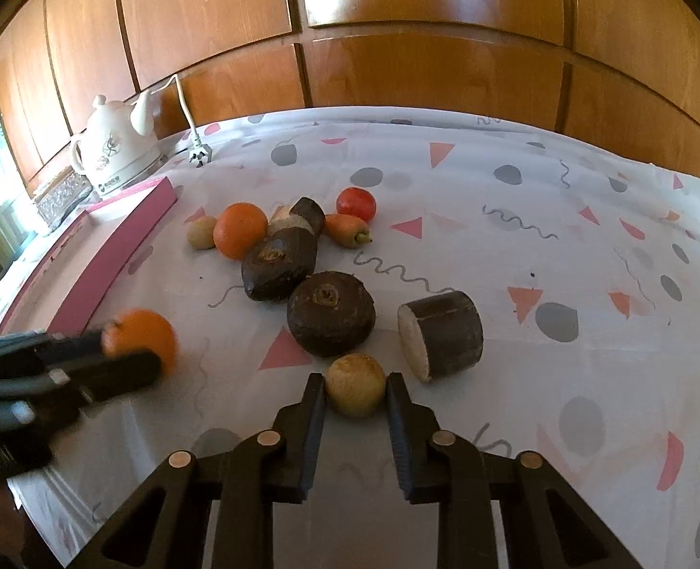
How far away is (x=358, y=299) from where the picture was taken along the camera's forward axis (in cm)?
13.6

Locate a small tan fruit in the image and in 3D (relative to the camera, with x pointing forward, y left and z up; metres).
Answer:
[355,384], at (0.106, -0.002, -0.037)

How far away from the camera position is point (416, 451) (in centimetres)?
7.2

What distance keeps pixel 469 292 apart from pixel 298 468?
0.134 meters

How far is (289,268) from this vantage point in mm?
153

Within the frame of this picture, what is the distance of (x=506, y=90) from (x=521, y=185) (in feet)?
0.660

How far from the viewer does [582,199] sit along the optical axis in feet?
0.732

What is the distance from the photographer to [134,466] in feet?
0.312

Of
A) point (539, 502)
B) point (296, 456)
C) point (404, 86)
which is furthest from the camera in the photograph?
point (404, 86)

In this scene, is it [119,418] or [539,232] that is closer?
[119,418]

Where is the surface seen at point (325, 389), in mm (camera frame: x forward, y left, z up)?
(113, 10, -42)

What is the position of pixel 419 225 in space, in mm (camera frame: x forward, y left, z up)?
(210, -51, 43)

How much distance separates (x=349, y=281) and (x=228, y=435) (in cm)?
9.2

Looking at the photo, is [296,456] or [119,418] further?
[119,418]

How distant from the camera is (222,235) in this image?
181mm

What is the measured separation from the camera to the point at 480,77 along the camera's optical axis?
30.9cm

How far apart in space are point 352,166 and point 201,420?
256 millimetres

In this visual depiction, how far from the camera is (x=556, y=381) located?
114 mm
